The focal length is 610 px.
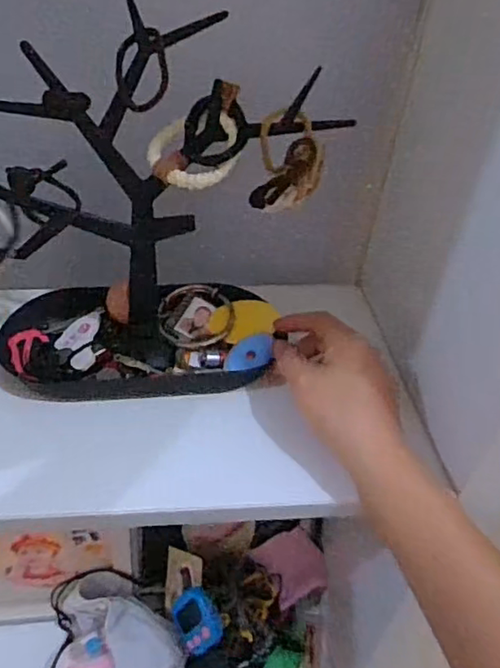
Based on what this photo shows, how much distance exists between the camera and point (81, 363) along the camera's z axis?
47.1 centimetres

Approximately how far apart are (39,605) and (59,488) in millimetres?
392

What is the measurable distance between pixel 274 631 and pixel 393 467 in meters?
0.44

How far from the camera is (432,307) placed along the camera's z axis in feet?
1.50

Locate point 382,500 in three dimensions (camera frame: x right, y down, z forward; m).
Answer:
(0.082, 0.104, 0.391)

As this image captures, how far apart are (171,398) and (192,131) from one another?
0.669ft

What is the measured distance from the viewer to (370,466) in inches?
15.42

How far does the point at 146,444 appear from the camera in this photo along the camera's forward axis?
0.45 metres

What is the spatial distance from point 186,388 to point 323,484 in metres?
0.13

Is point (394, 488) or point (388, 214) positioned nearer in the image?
point (394, 488)

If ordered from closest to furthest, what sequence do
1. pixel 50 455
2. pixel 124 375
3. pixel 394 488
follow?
1. pixel 394 488
2. pixel 50 455
3. pixel 124 375

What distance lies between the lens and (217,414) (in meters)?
0.47

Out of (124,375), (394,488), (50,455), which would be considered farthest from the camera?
(124,375)

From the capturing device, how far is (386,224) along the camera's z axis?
1.562 ft

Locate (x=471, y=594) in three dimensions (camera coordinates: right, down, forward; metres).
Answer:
(0.127, 0.150, 0.366)

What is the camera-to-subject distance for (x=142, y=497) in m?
0.42

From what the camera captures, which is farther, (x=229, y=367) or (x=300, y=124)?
(x=229, y=367)

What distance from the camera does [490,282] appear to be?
409mm

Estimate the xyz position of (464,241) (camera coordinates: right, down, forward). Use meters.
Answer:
(0.142, -0.062, 0.419)

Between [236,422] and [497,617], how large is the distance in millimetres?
204

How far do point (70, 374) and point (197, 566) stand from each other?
1.197ft

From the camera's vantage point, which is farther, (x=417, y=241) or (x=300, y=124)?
(x=417, y=241)

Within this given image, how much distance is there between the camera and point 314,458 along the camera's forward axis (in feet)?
1.41
